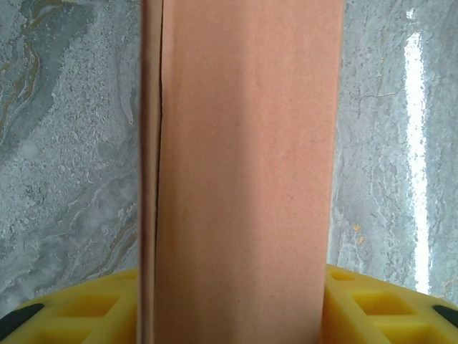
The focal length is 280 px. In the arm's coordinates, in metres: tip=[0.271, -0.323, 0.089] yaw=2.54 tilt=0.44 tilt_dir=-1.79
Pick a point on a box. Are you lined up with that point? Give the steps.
Box: at (243, 180)
Spot straight below the gripper: (236, 278)
Offset right in the image ≈ 0.008 m
Offset up in the image ≈ 0.035 m
Image right, in the arm's axes = (cos(yaw), sin(yaw)) = (cos(2.54), sin(2.54)) = (-0.824, 0.566)
Image up, in the arm's axes = (-sin(yaw), cos(yaw)) = (-0.566, -0.824)
Move = offset right × image right + offset up × image up = 0.008 × (-0.824, 0.566) + 0.035 × (-0.566, -0.824) = (-0.026, -0.024) m
New position = tip + move = (0.271, -0.323) + (-0.026, -0.024) = (0.245, -0.347) m
Distance to move = √((-0.026)² + (-0.024)²) = 0.035 m
Lined up (within 0.02 m)? 0.035 ≥ 0.02, so no
